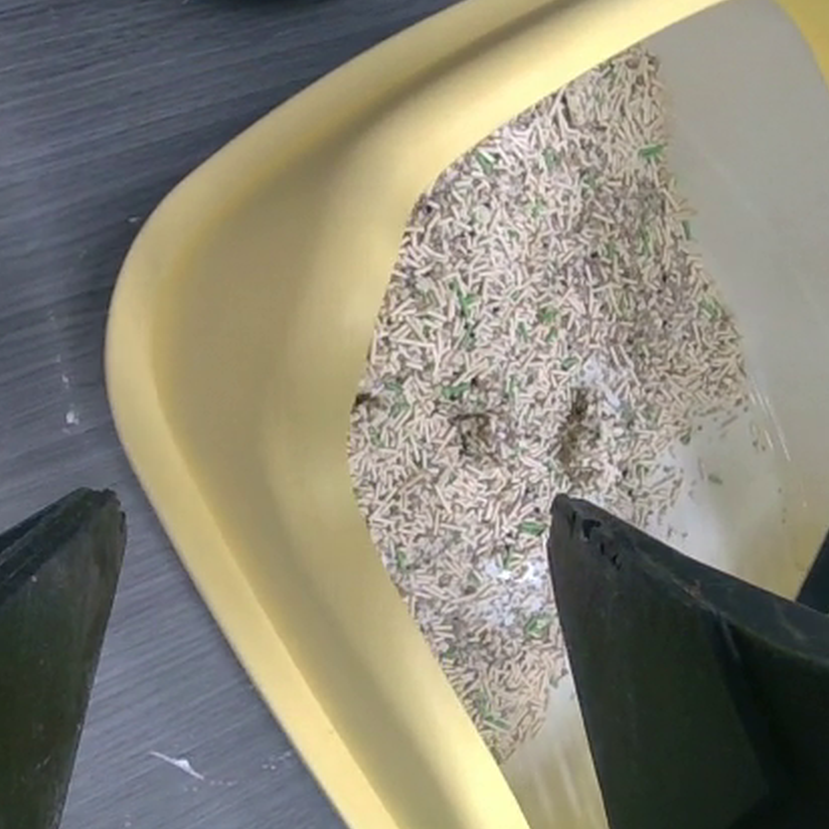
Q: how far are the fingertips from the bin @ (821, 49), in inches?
9.6
